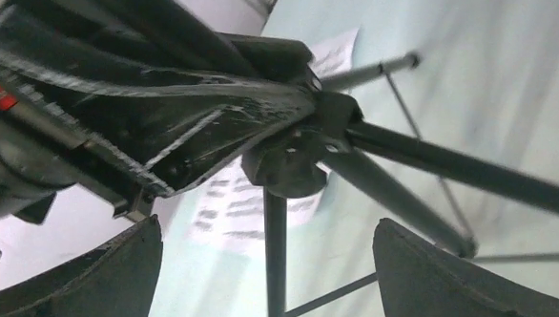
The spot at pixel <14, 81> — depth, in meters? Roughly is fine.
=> 0.15 meters.
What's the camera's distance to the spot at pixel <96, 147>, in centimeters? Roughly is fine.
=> 17 centimeters.
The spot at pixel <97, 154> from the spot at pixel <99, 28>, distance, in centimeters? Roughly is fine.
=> 5 centimeters.
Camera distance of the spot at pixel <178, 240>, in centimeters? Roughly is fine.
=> 67 centimeters.
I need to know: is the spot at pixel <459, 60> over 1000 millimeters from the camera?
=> No.
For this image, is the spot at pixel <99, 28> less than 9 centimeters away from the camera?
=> No.
